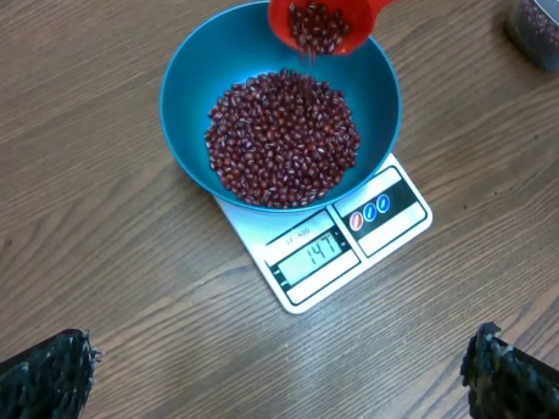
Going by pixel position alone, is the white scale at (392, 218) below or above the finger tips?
Above

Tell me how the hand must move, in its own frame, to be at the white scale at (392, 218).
Right: 9.4 centimeters / down: 8.2 centimeters / forward: 23.3 centimeters

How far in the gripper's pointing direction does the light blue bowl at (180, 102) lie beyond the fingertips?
23.2 centimeters

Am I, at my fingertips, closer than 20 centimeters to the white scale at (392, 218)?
No

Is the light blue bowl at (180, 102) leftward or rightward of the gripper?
Left

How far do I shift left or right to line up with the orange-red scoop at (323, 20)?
Right: 2.5 centimeters

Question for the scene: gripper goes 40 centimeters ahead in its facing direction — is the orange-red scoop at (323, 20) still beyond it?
No

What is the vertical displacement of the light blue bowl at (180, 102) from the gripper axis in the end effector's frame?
Up: 1.6 centimeters

